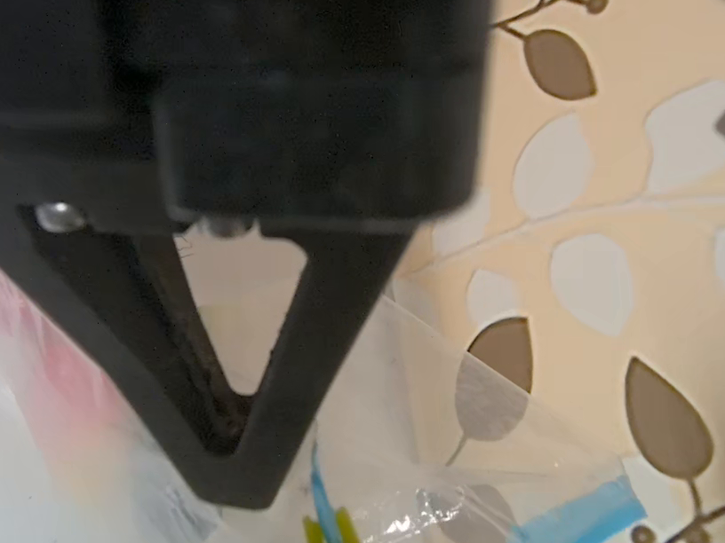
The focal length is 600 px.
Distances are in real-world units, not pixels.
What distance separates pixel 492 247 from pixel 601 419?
163 millimetres

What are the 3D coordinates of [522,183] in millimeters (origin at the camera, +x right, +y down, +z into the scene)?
(141, -76, 563)

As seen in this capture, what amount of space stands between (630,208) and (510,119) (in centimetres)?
13.3

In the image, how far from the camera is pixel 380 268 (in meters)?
0.075

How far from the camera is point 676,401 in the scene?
48.0 cm

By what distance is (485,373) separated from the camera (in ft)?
1.866

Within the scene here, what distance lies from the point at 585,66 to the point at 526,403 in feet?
0.904

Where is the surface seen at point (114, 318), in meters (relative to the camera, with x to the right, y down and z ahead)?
(-0.039, 0.007, 0.090)

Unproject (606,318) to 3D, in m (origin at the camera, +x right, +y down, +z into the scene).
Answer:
(0.193, 0.035, 0.514)

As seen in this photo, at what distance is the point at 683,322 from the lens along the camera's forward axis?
1.576ft

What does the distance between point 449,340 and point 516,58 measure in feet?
0.842

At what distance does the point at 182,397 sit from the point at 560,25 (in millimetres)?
543

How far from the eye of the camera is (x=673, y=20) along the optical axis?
19.56 inches

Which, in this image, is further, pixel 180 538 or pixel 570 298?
pixel 570 298

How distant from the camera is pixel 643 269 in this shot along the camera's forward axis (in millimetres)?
498

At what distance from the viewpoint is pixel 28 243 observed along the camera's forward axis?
7.6cm

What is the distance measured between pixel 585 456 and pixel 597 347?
0.082 meters

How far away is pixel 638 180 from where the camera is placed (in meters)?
0.504

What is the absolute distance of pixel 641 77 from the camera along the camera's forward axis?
0.508 metres
